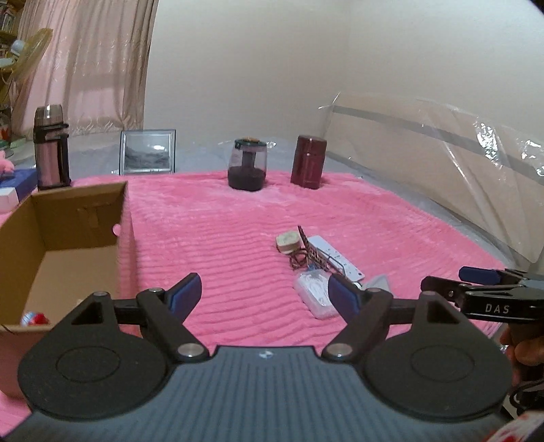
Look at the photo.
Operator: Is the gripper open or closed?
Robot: Open
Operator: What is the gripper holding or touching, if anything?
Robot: The gripper isn't holding anything.
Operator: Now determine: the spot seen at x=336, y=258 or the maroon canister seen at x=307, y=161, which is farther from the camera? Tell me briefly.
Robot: Looks like the maroon canister.
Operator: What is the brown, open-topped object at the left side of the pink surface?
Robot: It is an open cardboard box.
